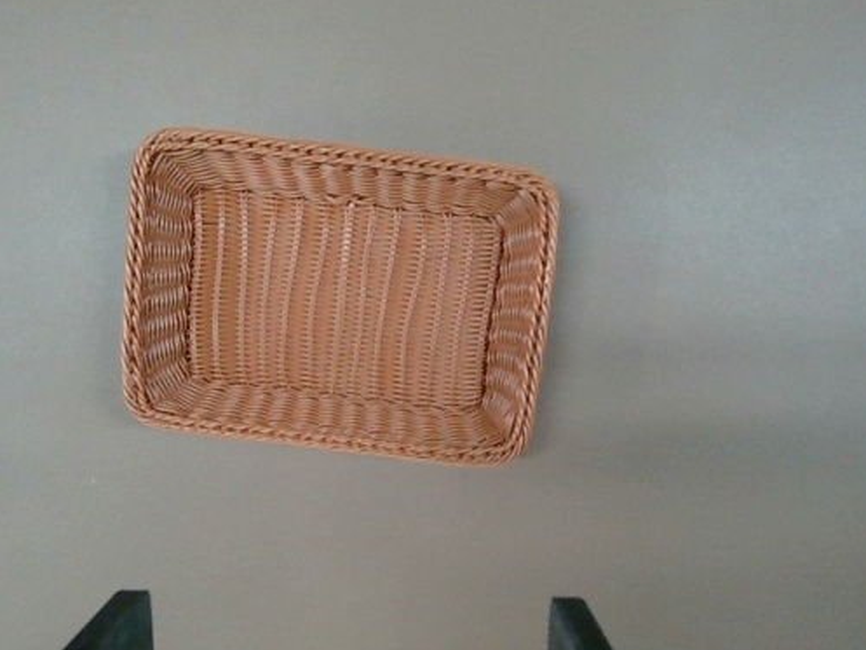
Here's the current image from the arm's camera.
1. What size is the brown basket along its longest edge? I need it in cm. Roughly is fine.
34 centimeters
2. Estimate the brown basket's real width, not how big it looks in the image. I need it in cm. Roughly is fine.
24 centimeters
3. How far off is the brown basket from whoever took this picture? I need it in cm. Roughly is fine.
61 centimeters
